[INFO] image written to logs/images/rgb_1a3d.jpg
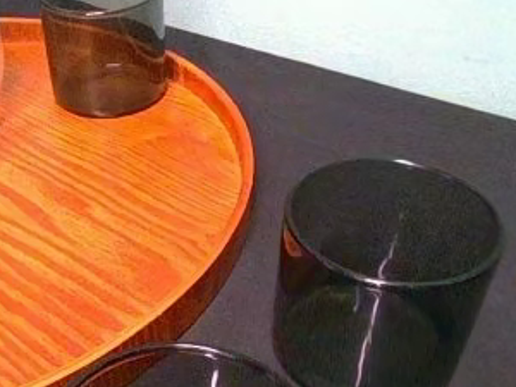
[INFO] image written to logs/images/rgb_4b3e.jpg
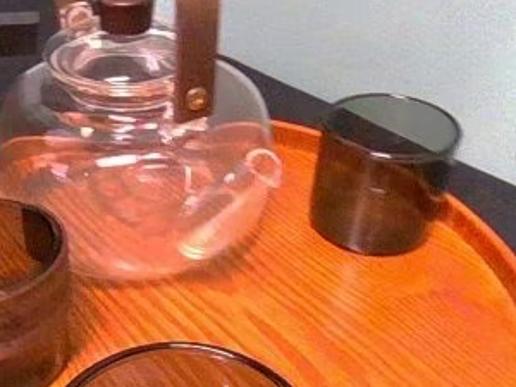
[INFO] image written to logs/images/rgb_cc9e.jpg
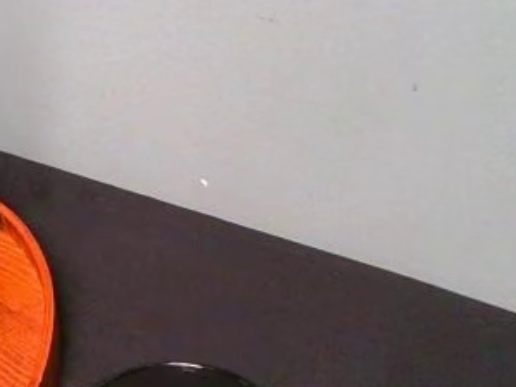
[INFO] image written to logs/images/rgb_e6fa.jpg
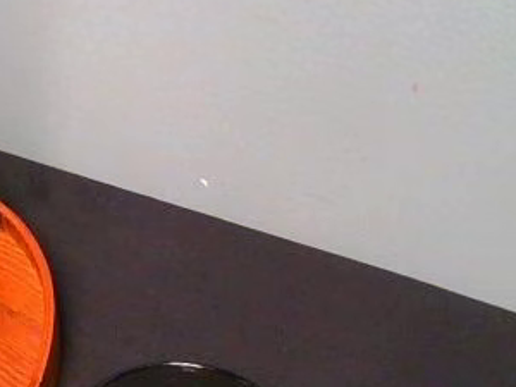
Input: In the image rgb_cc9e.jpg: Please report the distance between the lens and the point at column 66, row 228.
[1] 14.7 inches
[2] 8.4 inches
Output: [1]
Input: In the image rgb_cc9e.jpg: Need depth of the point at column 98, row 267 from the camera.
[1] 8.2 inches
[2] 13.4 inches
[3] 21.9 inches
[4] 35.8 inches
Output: [2]
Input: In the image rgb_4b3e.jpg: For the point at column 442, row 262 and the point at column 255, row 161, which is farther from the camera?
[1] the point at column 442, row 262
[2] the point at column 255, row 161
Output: [1]
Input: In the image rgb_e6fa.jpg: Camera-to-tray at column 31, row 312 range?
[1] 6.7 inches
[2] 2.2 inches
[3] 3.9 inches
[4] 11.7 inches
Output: [4]
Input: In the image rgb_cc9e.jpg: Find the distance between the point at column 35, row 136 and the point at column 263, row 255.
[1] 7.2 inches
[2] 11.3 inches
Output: [1]
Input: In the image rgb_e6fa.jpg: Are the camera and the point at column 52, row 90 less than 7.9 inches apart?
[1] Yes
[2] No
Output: [2]
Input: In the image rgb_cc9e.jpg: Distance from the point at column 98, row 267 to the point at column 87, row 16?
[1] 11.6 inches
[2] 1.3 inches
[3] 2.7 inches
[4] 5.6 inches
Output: [4]
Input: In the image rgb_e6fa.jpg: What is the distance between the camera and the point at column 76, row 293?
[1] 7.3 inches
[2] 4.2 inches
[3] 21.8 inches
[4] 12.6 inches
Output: [4]
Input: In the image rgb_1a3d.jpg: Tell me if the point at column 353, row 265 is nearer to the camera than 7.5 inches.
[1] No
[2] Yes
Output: [1]
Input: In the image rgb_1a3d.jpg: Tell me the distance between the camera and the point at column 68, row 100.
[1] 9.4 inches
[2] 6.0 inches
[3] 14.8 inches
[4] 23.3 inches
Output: [3]
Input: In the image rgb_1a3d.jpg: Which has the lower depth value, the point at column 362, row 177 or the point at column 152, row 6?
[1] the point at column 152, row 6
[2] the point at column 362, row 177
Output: [2]
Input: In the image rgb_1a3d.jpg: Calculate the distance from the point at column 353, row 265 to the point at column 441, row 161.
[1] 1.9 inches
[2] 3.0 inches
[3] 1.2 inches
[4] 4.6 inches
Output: [4]
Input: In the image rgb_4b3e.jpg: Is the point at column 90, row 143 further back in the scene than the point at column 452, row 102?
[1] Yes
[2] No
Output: [2]
